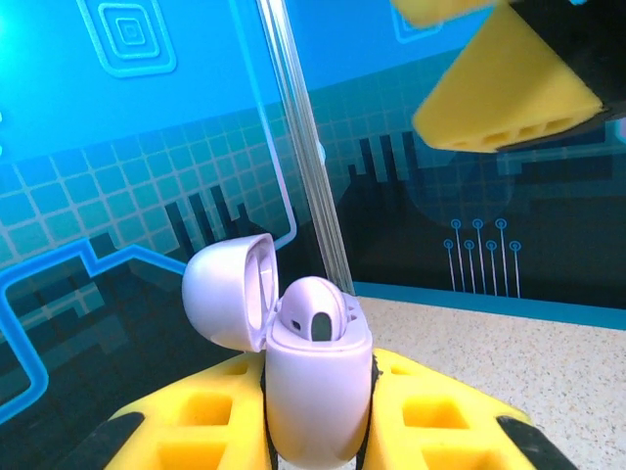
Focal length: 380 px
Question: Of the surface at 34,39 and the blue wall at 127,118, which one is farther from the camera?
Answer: It would be the blue wall at 127,118.

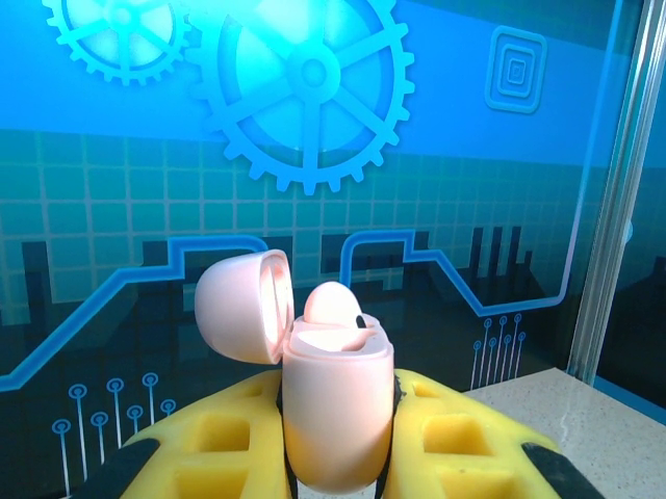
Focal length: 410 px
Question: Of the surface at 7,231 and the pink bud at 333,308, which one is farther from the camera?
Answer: It would be the surface at 7,231.

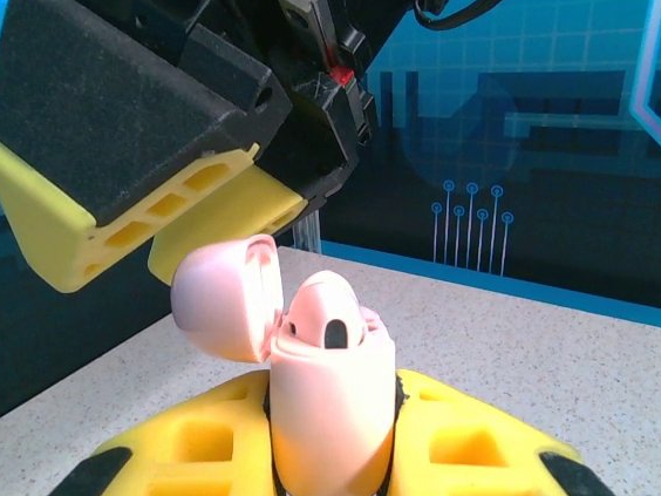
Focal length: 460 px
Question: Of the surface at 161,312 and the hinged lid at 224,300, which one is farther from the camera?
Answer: It would be the surface at 161,312.

